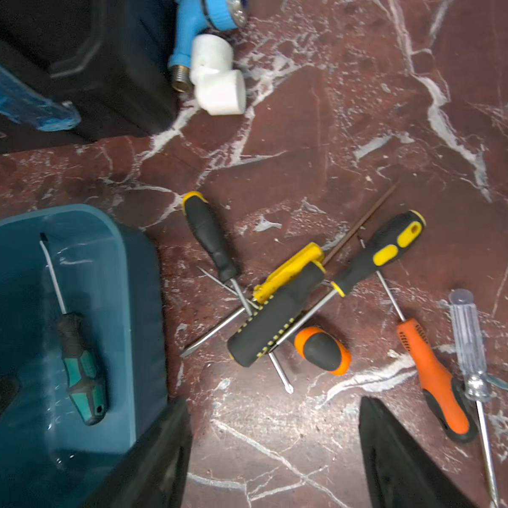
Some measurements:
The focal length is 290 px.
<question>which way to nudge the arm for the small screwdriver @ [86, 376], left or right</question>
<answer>left</answer>
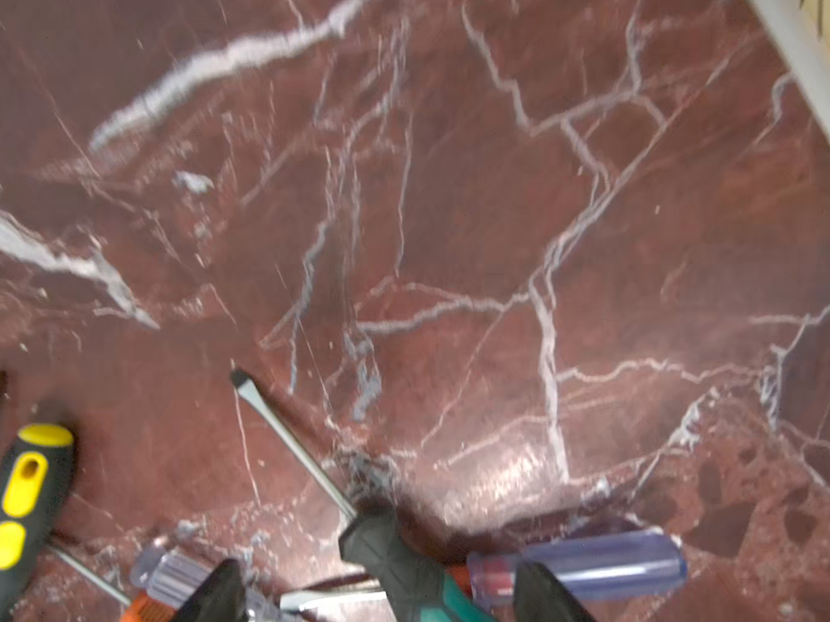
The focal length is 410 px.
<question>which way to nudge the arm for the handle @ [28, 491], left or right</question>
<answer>left</answer>
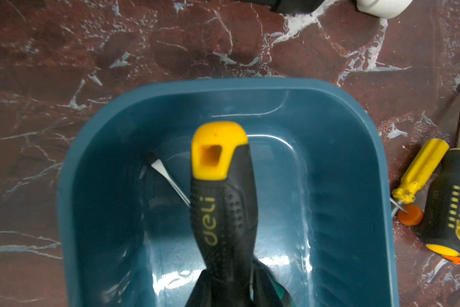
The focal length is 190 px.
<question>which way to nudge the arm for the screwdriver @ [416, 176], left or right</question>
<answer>right</answer>
